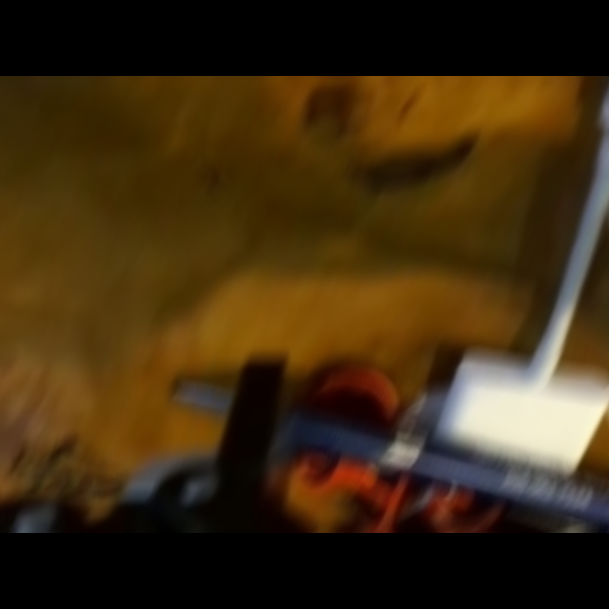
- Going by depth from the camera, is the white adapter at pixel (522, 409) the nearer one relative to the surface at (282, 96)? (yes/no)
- no
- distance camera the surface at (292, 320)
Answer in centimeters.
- about 21.6 centimeters
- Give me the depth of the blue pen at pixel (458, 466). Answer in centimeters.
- about 21.8 centimeters
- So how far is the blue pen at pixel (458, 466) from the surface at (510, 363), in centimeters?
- about 2.7 centimeters
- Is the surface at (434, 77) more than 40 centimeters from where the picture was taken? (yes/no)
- no
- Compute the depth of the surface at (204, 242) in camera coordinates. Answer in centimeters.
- about 20.5 centimeters
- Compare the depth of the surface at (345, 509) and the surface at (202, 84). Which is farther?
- the surface at (345, 509)
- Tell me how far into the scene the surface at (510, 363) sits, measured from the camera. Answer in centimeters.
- about 21.9 centimeters
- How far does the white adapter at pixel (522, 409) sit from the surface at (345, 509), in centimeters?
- about 5.3 centimeters
